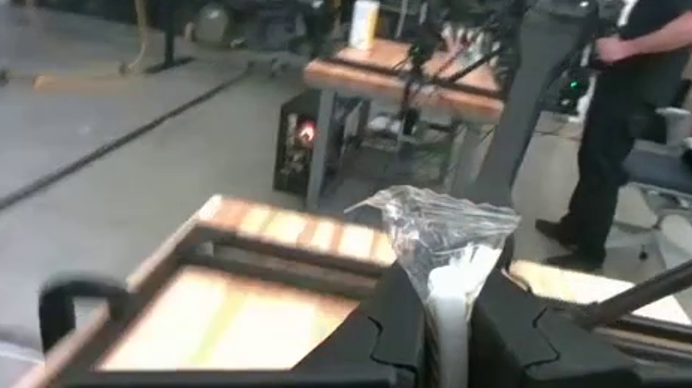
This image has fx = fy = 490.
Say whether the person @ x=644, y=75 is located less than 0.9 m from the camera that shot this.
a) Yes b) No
b
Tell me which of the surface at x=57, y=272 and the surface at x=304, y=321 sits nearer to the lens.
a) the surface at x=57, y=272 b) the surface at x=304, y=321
b
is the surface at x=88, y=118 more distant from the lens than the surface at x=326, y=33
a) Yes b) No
b
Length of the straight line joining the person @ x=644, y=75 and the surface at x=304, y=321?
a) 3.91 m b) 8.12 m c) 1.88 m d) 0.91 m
c
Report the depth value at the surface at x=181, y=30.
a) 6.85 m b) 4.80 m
b
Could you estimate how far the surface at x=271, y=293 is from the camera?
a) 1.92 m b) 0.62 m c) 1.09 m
b
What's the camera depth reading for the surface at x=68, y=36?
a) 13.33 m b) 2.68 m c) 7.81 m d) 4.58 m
d
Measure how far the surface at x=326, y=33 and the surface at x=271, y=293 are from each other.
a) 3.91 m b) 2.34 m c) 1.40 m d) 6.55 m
a
